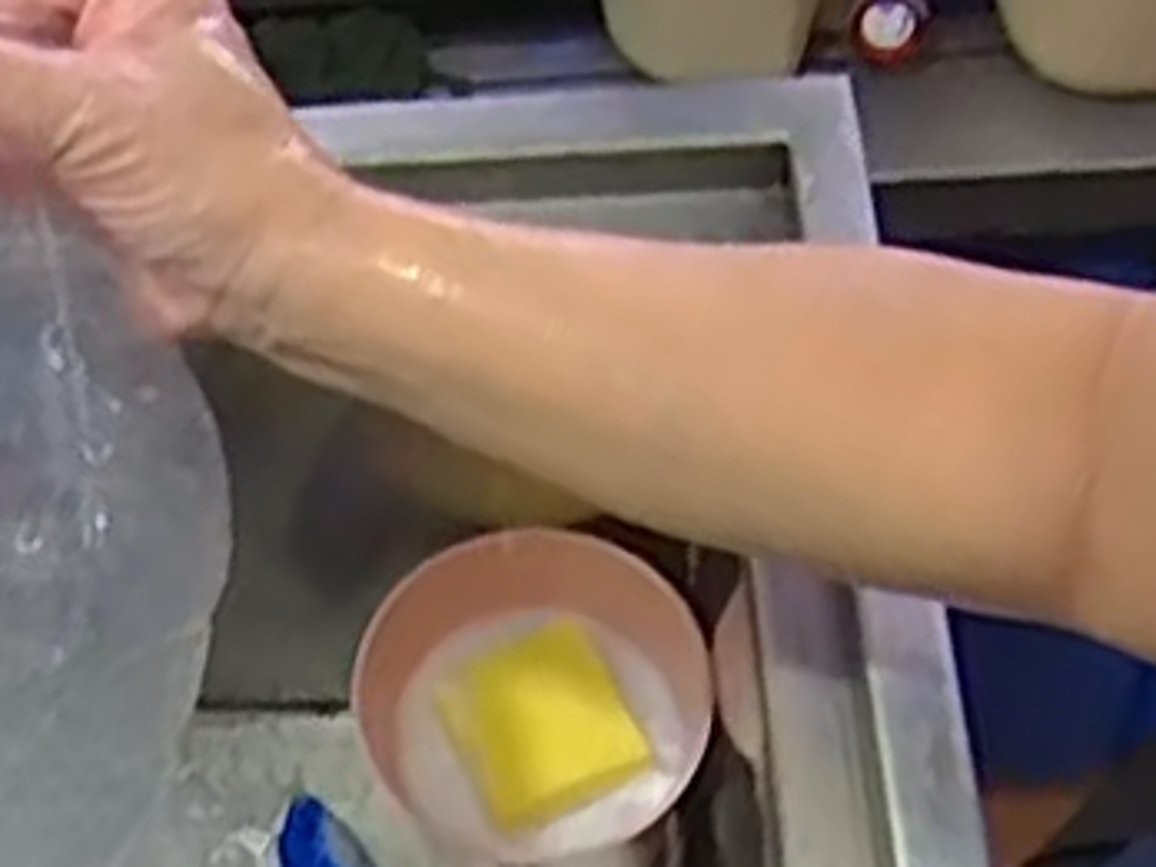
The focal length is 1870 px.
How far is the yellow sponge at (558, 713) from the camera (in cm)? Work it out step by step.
Edge pixels: (501, 636), (582, 809)
Real size ≈ 8.4 cm
Size in the image = √((582 - 501)² + (809 - 636)²) = 191 px
Depth = focal length × real size / size in the image = 1870 × 8.4 / 191 = 82.2 cm
